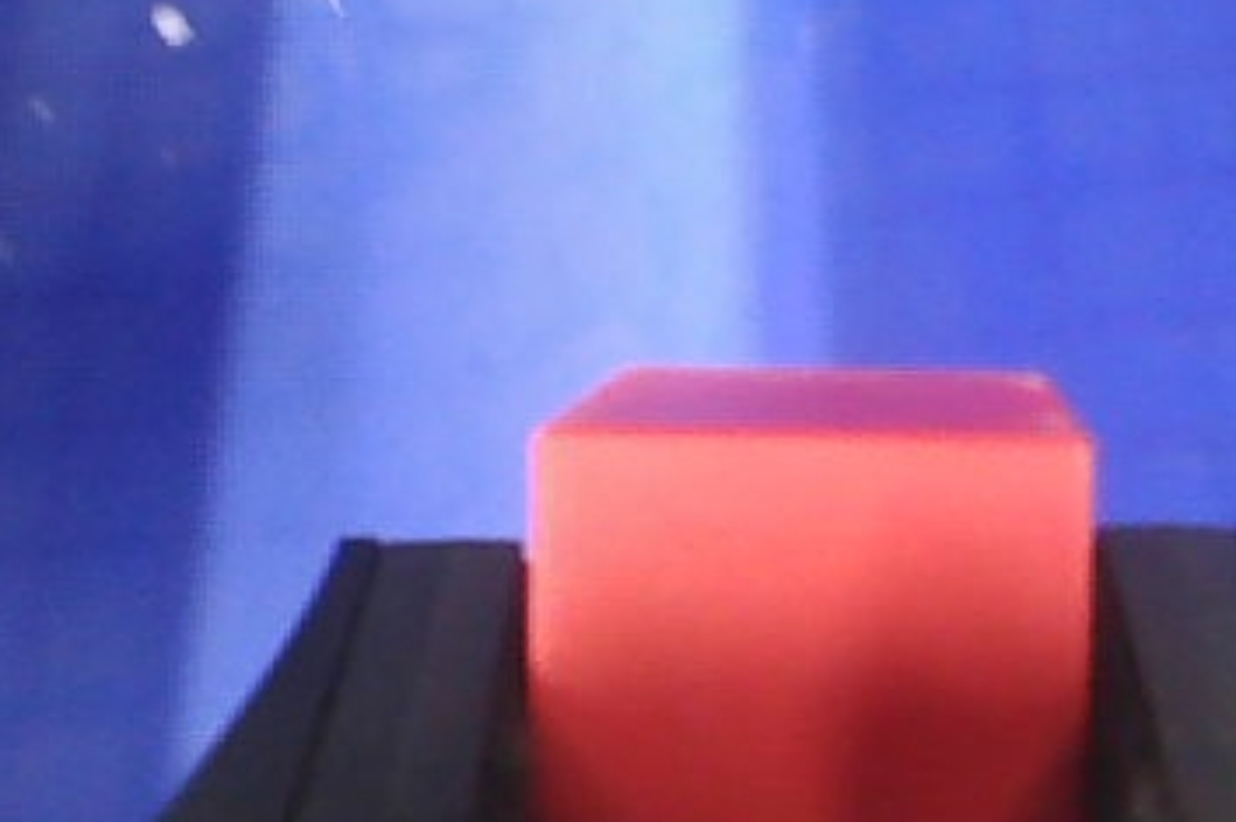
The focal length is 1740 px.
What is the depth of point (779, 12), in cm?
41.7
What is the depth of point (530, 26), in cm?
42.4
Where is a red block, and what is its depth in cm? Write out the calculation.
Position in the image: (810, 592)
Endpoints: (531, 673), (1088, 684)
Apparent size = √((1088 - 531)² + (684 - 673)²) = 557 px
Physical size ≈ 3.3 cm
Depth = focal length × physical size / apparent size = 1740 × 3.3 / 557 = 10.3 cm
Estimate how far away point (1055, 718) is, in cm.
10.4
